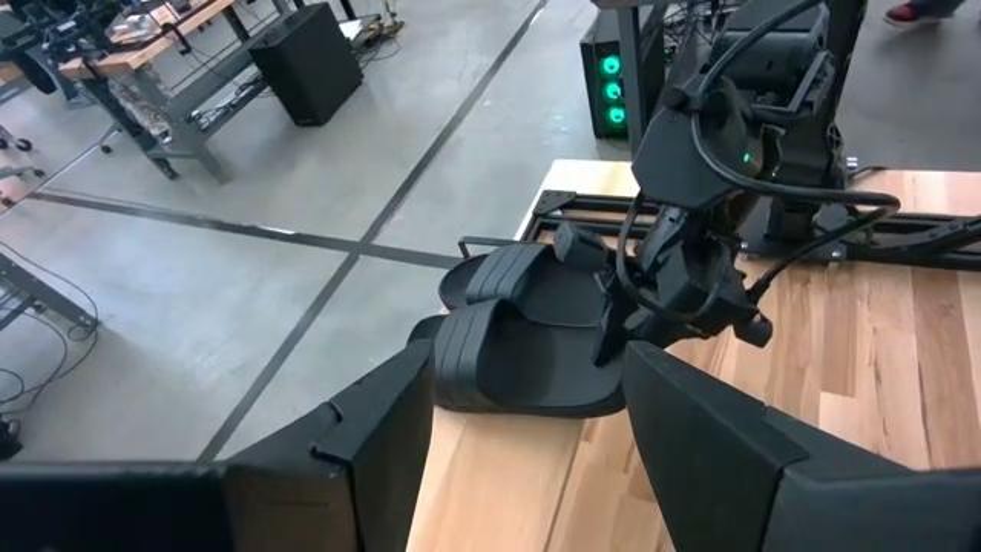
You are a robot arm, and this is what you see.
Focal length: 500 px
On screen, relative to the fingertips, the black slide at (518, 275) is higher.
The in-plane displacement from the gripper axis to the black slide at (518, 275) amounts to 0.014 metres to the right and 0.111 metres down.
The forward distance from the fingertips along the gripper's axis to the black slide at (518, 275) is 0.379 metres.
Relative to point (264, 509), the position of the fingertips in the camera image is higher.
